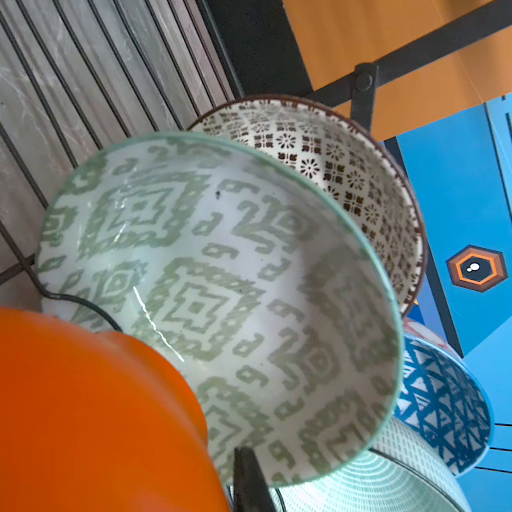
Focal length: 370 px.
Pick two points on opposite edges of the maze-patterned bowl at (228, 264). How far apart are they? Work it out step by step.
Real span: about 11.2 cm
Opposite edges: (104, 150), (370, 441)
Apparent span = sqrt((370 - 104)^2 + (441 - 150)^2) = 394 px
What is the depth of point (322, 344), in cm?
13.2
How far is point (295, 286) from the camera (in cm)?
13.4
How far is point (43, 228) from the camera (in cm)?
12.2
